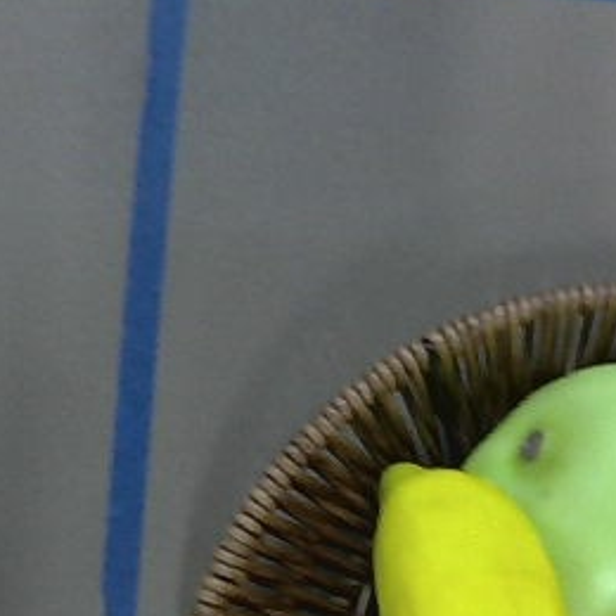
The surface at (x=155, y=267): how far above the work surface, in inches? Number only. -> 0.0
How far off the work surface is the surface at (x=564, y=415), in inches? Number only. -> 3.3
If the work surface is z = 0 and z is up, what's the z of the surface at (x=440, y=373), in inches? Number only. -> 2.3
